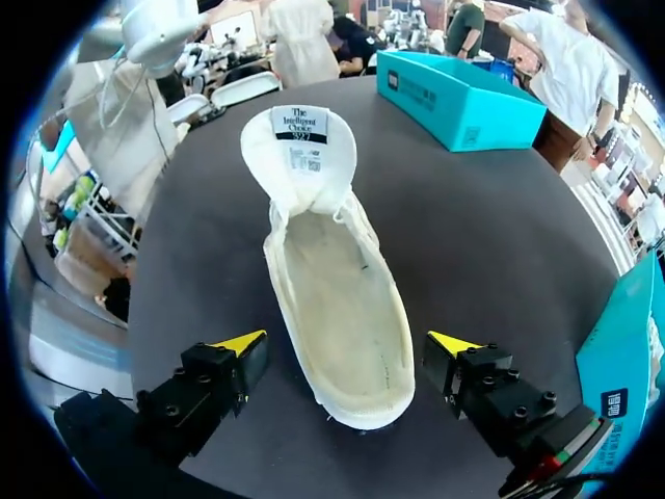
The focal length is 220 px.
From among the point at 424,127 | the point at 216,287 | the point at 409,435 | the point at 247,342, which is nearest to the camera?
the point at 247,342

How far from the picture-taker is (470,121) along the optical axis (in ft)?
0.929

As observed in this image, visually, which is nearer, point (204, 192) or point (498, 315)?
point (498, 315)

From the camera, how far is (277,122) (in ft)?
0.377

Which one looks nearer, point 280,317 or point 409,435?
point 409,435

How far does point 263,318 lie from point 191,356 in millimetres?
167

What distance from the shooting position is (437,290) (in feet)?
0.739

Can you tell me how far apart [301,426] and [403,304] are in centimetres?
16.7

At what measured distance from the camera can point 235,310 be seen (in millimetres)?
227

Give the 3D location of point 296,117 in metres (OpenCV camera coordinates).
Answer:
(-0.031, -0.085, 0.113)

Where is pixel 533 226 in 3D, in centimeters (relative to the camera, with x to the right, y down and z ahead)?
(30.3, -4.8, 25.8)

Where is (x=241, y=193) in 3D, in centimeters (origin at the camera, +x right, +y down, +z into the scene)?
(-17.4, -10.2, 32.2)

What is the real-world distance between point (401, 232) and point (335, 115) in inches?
7.06

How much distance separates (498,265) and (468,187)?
13.9 cm

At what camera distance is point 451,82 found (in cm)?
25.2

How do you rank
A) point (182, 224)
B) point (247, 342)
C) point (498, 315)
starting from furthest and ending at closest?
point (182, 224), point (498, 315), point (247, 342)

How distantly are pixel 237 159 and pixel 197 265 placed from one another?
0.798 ft

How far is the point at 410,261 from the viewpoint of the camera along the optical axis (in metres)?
0.244

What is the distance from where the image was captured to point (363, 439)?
0.156 m

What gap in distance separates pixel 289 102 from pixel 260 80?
27.97 inches

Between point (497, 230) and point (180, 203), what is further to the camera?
point (180, 203)

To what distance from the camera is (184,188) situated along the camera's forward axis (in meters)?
0.357

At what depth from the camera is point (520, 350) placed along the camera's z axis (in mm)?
178
